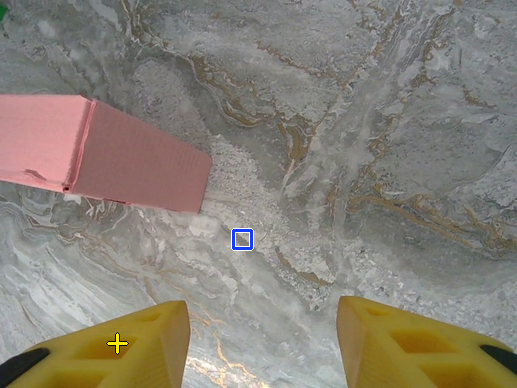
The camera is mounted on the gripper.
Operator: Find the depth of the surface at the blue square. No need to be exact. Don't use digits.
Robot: Twenty-one centimetres.
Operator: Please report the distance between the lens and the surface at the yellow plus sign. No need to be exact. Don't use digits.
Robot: Seven centimetres.
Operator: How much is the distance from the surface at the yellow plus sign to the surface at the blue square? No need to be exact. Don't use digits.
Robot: Fourteen centimetres.
